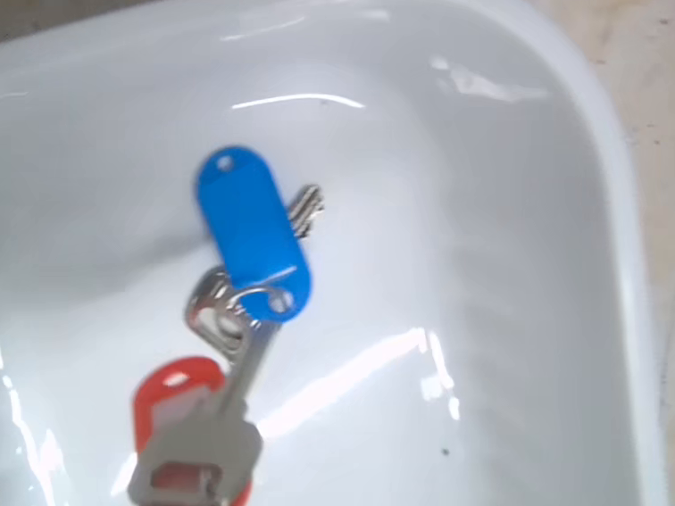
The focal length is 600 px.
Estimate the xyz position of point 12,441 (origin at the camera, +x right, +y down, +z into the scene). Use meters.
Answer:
(-0.096, 0.052, 0.165)

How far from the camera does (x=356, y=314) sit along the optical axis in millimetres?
183

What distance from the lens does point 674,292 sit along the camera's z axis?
0.672 feet

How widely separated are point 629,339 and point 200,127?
0.110m

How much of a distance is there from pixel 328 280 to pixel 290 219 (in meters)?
0.022

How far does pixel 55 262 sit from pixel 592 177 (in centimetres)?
13.3

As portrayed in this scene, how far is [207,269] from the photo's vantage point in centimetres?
17.0

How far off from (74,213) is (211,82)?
52 millimetres

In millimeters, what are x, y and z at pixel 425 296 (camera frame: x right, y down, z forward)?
(24, 12, 187)

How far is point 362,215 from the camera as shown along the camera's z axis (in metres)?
0.178

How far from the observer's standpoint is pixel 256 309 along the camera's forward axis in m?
0.170

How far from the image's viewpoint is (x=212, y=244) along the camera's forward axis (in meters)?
0.169

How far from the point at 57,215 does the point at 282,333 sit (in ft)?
0.239

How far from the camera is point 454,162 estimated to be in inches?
7.00

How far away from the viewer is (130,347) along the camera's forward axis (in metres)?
0.169

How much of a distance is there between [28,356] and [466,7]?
14.2 cm

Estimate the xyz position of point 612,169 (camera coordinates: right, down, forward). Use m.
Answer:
(0.048, -0.015, 0.119)

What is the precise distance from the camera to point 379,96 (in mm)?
173
